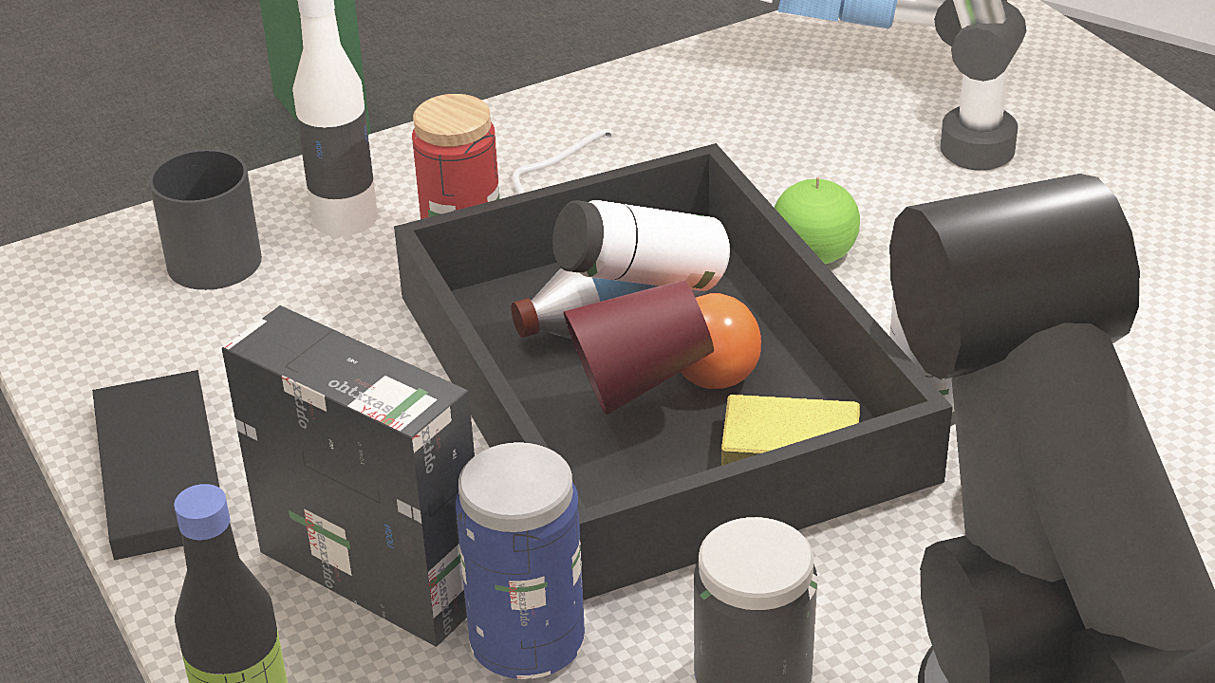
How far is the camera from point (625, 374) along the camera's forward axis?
1.454 m

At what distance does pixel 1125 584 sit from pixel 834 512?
34.3 cm

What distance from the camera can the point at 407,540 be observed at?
1.307 meters

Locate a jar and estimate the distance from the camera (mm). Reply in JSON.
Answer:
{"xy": [454, 154], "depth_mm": 1623}

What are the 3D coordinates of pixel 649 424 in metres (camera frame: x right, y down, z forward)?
(0.033, 0.065, 1.537)

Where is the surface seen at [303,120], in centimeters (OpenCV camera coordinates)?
(-26.4, -19.2, 169.3)

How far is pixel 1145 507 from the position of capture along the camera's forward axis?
1129mm

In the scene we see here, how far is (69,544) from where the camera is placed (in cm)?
256.1

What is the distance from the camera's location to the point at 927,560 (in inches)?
48.60

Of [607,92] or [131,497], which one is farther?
[607,92]

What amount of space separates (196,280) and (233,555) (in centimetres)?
57.5

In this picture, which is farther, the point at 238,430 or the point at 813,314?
the point at 813,314

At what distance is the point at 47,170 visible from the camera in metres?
3.278

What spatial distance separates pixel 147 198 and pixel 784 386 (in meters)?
1.883

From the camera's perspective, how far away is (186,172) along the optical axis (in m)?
1.714

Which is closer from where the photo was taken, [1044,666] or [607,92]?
[1044,666]

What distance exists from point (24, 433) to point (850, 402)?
667mm

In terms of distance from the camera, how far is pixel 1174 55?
3.474 meters
